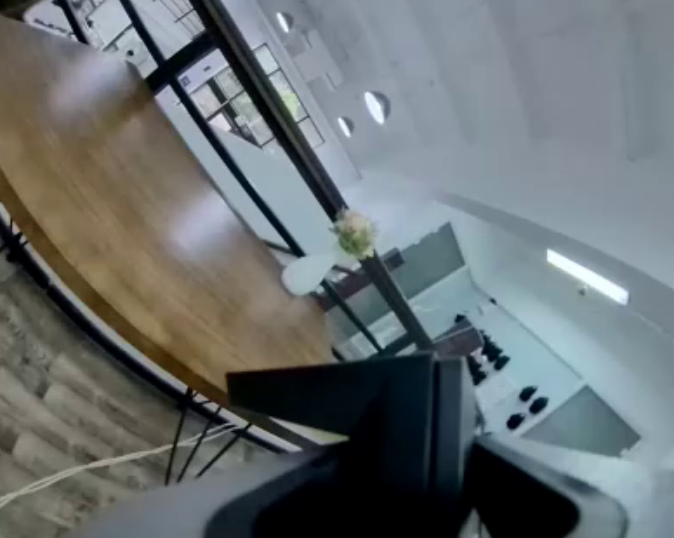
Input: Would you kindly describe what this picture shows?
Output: A tilted wide-angle view shows a wooden table with a white vase of flowers in a bright indoor room, with a dark gripper in the foreground.
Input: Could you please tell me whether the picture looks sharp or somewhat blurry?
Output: The picture looks somewhat blurry, with little fine detail in the background.
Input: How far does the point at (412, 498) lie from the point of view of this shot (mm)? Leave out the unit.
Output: 64
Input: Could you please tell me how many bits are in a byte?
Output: Eight bits
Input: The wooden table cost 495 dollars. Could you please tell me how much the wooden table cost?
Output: The wooden table cost 495 dollars.
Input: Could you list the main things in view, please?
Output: Wooden table, white vase, flowers, black frame, ceiling lights, cable, gripper
